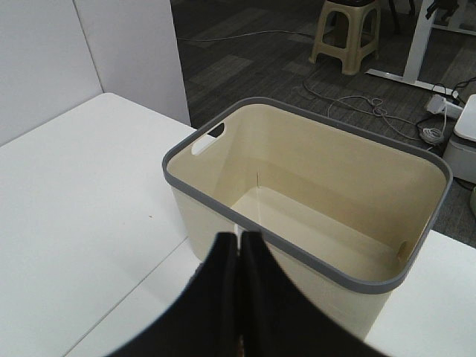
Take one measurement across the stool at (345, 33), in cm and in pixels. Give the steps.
Physical span ≈ 47.9 cm
Edge pixels: (316, 27), (378, 41)
Span in the image = √((378 - 316)² + (41 - 27)²) = 64 px
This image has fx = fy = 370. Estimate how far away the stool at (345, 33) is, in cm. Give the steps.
Depth = focal length × physical span / span in the image = 370 × 47.9 / 64 = 276.9 cm
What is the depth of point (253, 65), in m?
2.850
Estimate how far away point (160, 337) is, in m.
0.064
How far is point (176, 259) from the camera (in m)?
0.667
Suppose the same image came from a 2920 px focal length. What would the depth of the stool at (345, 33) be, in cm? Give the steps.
Depth = focal length × physical span / span in the image = 2920 × 47.9 / 64 = 2185.4 cm
